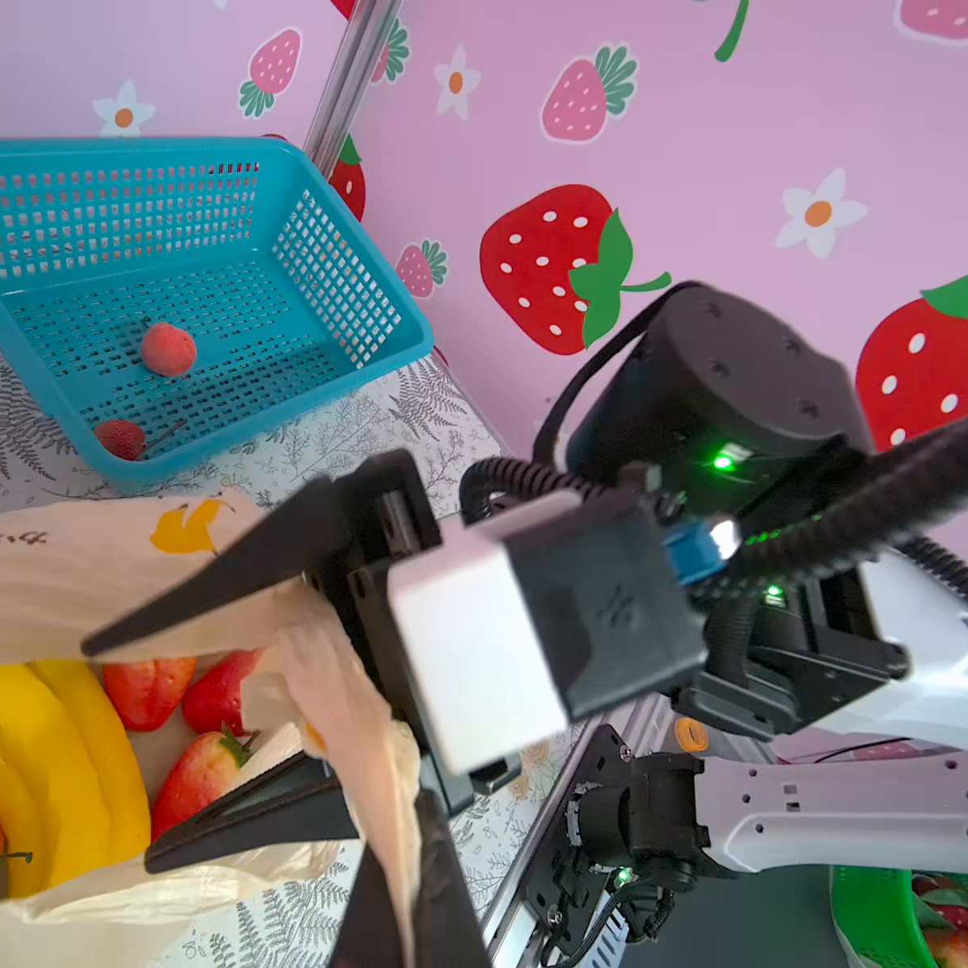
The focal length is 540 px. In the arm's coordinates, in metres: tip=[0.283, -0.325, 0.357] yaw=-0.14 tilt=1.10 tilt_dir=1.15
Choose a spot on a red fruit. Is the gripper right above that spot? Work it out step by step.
Red fruit: pixel (145, 687)
Where the gripper would land: (151, 862)
Gap right in the picture ≈ -0.029 m
Gap up in the picture ≈ 0.093 m
Picture right, in the arm's axes = (cos(yaw), sin(yaw)) = (cos(-0.14), sin(-0.14)) = (0.990, -0.140)
Picture up, in the arm's axes = (-sin(yaw), cos(yaw)) = (0.140, 0.990)
Move = gap right × picture right + gap up × picture up = -0.029 × (0.990, -0.140) + 0.093 × (0.140, 0.990) = (-0.016, 0.096) m
Target = tip + move = (0.283, -0.325) + (-0.016, 0.096) = (0.267, -0.229) m
Distance to move = √((-0.016)² + 0.096²) = 0.097 m
Lined up (within 0.02 m)? 0.097 ≥ 0.02, so no
